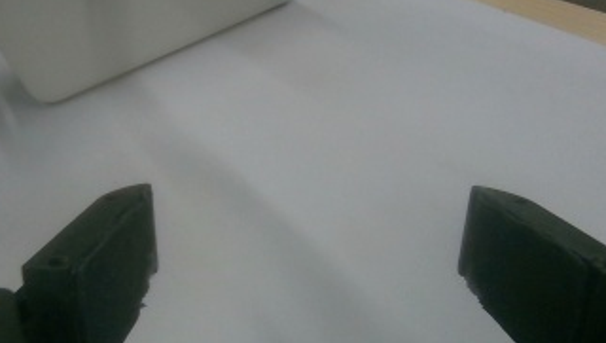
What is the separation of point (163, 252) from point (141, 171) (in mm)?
68

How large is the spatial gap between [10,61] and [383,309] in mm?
301

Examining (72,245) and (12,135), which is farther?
(12,135)

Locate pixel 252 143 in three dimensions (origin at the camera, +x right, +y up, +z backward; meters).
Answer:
(-0.034, 0.019, -0.276)

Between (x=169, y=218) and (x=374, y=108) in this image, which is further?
(x=374, y=108)

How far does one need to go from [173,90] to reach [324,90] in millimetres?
119

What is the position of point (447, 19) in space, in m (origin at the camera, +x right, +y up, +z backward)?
(0.127, 0.134, -0.377)

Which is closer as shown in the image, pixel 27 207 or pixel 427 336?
pixel 427 336

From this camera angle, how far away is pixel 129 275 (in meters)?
0.08

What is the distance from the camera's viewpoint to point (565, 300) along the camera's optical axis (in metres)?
0.07

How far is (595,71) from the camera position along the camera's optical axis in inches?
12.50

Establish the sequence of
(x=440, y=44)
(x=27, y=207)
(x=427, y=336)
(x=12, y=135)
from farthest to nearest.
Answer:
(x=440, y=44)
(x=12, y=135)
(x=27, y=207)
(x=427, y=336)

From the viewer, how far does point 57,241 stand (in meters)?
0.07

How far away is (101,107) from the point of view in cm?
30.9

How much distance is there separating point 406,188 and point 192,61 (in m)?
0.21

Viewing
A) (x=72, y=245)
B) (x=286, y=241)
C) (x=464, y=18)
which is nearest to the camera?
(x=72, y=245)

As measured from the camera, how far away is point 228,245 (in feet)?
0.72

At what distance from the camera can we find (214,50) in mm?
356

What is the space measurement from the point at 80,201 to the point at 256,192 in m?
0.11

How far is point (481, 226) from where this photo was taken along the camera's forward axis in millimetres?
93

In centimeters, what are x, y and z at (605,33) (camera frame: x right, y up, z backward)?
(26.7, 12.3, -39.0)

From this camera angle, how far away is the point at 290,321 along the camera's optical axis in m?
0.19

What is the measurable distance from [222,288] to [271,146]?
10.4 centimetres
